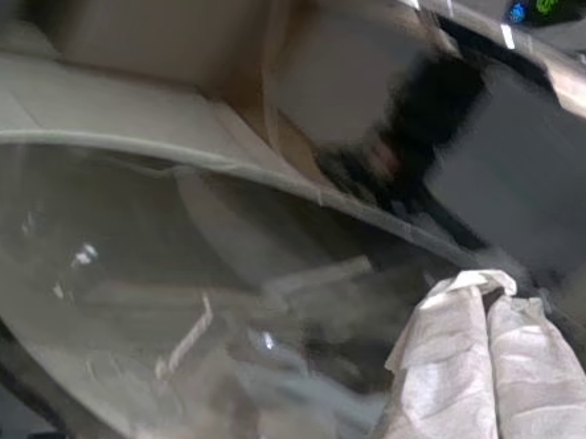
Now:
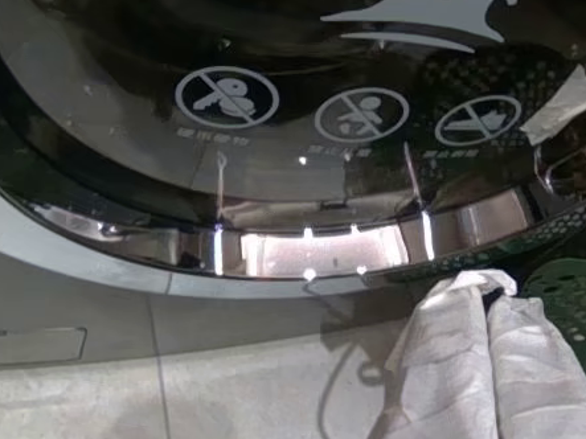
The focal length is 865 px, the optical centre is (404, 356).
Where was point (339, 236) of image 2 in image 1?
hidden
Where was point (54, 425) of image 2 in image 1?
out of view
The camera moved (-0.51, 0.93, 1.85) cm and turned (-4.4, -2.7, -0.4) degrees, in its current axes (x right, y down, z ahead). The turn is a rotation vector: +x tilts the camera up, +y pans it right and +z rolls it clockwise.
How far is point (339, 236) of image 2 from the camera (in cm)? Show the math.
In image 1: hidden, so can't triangulate
Depth: about 74.2 cm
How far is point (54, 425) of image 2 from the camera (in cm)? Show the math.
In image 1: out of view, so can't triangulate
Depth: about 93.1 cm
